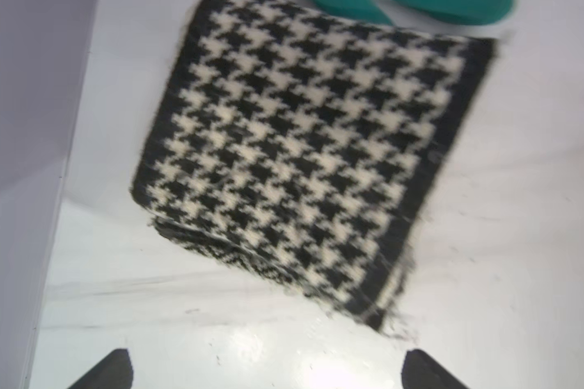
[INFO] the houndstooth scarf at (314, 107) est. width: 0.197 m.
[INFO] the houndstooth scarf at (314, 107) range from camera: 0.189 m.
